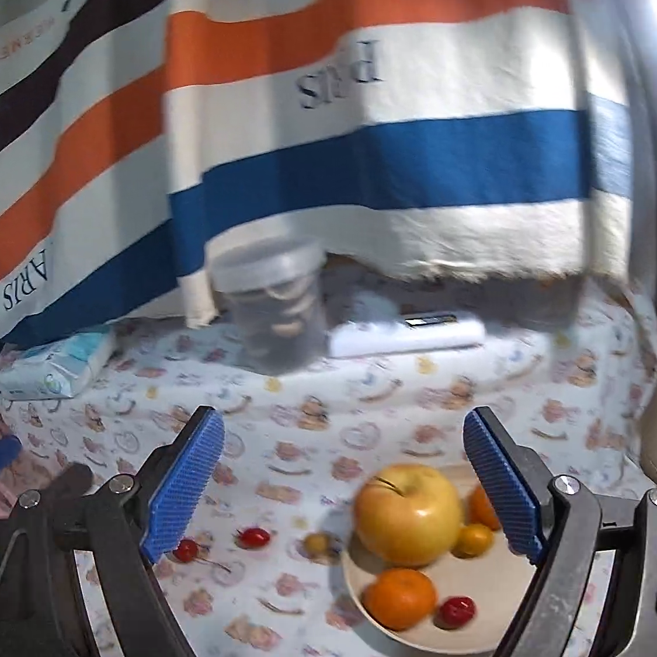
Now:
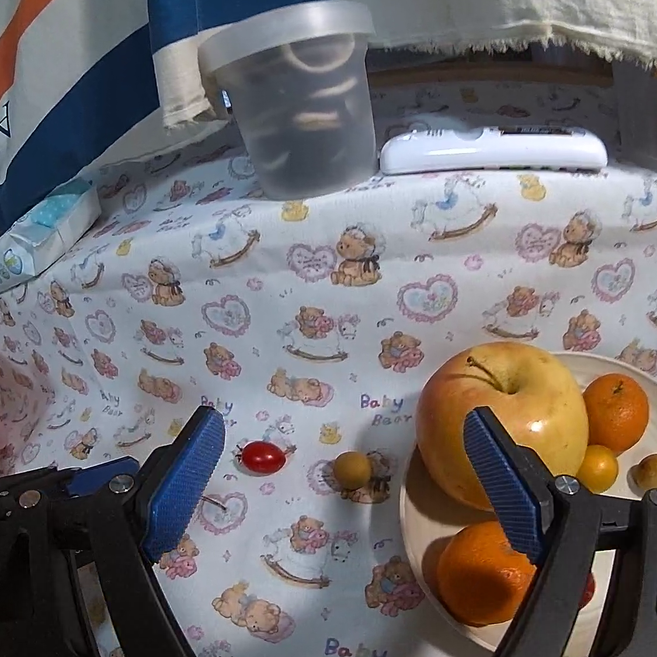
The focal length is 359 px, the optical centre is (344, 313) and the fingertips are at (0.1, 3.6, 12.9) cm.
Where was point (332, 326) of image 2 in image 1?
[299, 454]
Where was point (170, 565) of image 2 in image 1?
[192, 608]
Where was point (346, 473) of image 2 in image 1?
[311, 546]
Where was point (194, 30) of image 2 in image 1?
[204, 259]
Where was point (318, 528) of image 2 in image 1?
[294, 580]
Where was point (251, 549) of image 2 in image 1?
[250, 595]
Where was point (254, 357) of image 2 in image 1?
[247, 472]
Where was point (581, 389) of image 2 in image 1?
[463, 489]
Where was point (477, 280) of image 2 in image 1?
[393, 423]
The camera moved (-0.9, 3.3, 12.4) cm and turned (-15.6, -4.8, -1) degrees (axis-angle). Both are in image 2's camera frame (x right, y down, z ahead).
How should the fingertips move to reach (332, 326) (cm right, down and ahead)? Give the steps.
Match in image 1: (299, 454)
Lens distortion: too large to triangulate
Estimated depth ≈ 22.6 cm
Right of the camera = (x − centre x) × depth ÷ focal length = (332 − 344) × 22.6 ÷ 359 = -0.8 cm
Down from the camera = (y − centre y) × depth ÷ focal length = (326 − 313) × 22.6 ÷ 359 = 0.8 cm
Offset = (right, down, depth) − fingertips = (-0.8, 0.8, 22.6) − (0.1, 3.6, 12.9) = (-0.9, -2.8, 9.7) cm
Between the fingers? no
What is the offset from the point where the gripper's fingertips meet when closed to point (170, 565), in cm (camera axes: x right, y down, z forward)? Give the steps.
Match in image 1: (192, 608)
Lens distortion: too large to triangulate
Estimated depth ≈ 16.3 cm
Right of the camera ≈ -10.9 cm
Down from the camera ≈ 15.8 cm
Offset = (right, down, depth) − fingertips = (-10.9, 15.8, 16.3) − (0.1, 3.6, 12.9) = (-11.0, 12.2, 3.4) cm
Between the fingers? no
